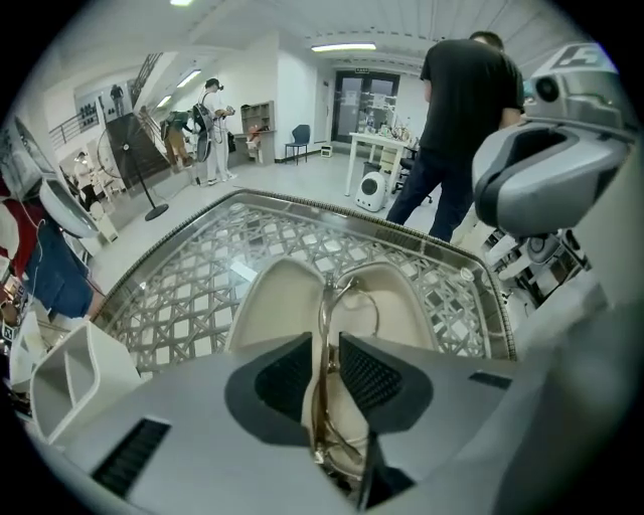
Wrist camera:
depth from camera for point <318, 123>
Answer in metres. 3.22
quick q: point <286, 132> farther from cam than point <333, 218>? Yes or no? yes
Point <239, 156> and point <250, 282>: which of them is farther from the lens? point <239, 156>
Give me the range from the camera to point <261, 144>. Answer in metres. 2.40
